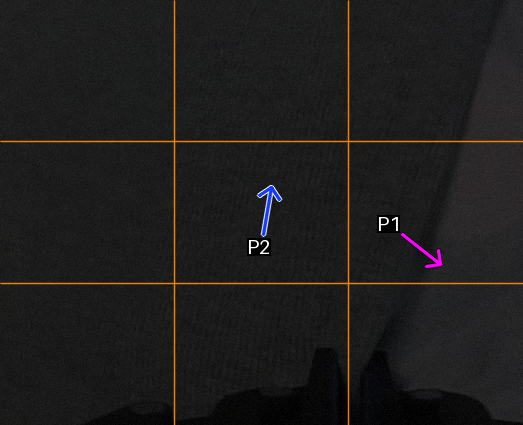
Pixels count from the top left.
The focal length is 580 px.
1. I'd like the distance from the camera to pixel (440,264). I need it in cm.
16.7 cm.
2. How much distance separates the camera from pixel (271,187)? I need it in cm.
18.5 cm.
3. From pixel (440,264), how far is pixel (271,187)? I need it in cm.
5.7 cm.
